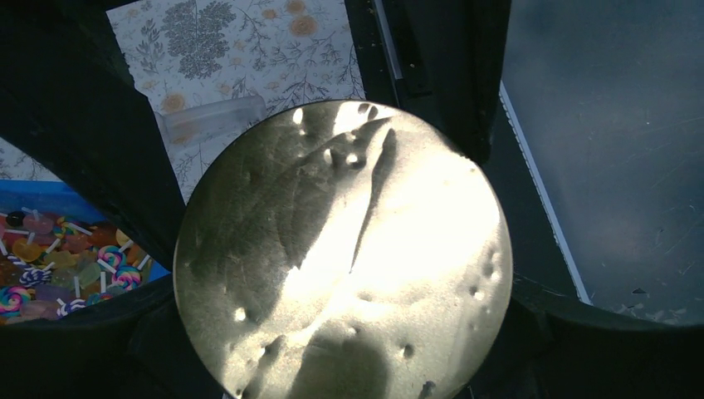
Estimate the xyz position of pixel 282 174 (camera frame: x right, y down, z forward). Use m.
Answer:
(-0.018, -0.007, 0.090)

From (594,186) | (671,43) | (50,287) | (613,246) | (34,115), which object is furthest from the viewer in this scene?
(671,43)

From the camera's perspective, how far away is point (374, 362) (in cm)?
7.5

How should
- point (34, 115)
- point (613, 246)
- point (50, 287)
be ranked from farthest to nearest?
1. point (613, 246)
2. point (50, 287)
3. point (34, 115)

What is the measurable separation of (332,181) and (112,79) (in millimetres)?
61

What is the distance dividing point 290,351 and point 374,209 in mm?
37

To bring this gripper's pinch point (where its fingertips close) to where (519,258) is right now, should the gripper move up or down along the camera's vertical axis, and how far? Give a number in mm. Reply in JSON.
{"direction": "down", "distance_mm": 36}

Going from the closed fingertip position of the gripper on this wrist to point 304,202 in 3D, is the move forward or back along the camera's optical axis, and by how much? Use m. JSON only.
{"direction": "back", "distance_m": 0.062}

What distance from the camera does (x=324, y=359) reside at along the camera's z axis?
7.5cm

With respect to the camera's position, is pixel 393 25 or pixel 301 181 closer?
pixel 301 181

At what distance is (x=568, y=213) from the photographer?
37.4cm

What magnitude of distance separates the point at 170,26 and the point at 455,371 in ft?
1.936

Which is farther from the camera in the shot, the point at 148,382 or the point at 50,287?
the point at 50,287

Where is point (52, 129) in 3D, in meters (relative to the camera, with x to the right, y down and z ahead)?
(-0.056, -0.014, 0.065)

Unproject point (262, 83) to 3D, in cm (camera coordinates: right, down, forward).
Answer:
(-11.7, -15.4, 45.9)

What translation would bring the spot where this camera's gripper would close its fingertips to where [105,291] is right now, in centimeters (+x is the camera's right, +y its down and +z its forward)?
(-22.1, 6.0, 16.8)

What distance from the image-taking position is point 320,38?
48.4cm

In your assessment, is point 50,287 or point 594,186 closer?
point 50,287

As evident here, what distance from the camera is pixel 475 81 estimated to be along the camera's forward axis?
81 mm

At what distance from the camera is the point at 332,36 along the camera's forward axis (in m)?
0.485

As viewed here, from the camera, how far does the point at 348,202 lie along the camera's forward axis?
0.287 ft

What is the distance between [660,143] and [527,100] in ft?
0.498

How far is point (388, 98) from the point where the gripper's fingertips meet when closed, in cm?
35.4

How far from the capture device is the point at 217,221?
3.41 inches

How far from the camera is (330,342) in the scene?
0.076 m

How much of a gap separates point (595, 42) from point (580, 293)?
33.4 cm

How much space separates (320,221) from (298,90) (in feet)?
1.312
